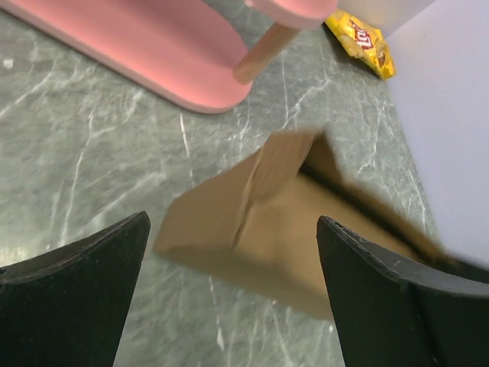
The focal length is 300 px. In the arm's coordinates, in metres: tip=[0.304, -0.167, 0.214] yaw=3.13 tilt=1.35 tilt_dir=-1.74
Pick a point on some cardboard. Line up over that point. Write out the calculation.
Cardboard: at (241, 228)
Spot straight below the gripper: (128, 268)
Offset right in the picture ≈ 0.020 m
Offset up in the picture ≈ 0.004 m
Picture right, in the arm's axes = (cos(yaw), sin(yaw)) = (cos(3.13), sin(3.13)) = (-1.000, 0.012)
Picture up, in the arm's axes = (-sin(yaw), cos(yaw)) = (-0.012, -1.000)
Move = offset right · picture right + offset up · picture up = 0.020 · (-1.000, 0.012) + 0.004 · (-0.012, -1.000) = (-0.020, -0.004) m
Target = tip + move = (0.304, -0.167) + (-0.020, -0.004) = (0.284, -0.171) m
Length of the move = √((-0.020)² + (-0.004)²) = 0.02040 m
Lined up to begin with (within 0.02 m)? 0.02040 ≥ 0.02, so no
